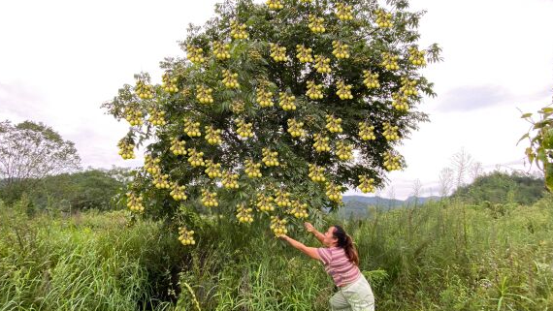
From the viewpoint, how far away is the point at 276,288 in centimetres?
399

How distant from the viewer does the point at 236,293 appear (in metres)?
3.98

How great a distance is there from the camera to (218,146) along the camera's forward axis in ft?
15.6

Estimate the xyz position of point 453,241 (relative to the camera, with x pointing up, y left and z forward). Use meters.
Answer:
(-1.00, -2.04, 4.39)

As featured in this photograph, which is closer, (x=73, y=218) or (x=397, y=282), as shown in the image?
(x=397, y=282)

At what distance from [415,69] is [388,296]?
3011mm

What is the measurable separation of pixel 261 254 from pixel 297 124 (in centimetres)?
158

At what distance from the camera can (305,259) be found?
182 inches

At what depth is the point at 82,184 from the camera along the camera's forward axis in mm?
25829

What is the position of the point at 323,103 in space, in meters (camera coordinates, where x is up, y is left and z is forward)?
(0.73, -0.65, 5.19)

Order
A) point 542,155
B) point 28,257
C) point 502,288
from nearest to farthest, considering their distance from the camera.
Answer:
point 542,155, point 502,288, point 28,257

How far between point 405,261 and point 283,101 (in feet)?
7.50

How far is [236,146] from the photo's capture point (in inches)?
190

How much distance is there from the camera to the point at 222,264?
4267 millimetres

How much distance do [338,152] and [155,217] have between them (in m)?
2.49

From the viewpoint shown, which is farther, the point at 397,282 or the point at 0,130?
the point at 0,130

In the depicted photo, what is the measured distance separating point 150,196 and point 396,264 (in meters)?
3.15

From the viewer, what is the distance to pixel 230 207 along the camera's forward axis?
170 inches

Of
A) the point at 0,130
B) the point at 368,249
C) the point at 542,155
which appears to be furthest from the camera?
the point at 0,130

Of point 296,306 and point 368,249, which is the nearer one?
point 296,306

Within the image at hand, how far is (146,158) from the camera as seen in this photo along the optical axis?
4.44 meters

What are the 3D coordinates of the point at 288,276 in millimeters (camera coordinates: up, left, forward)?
(-1299, -128, 4026)

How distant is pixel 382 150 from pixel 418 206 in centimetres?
92
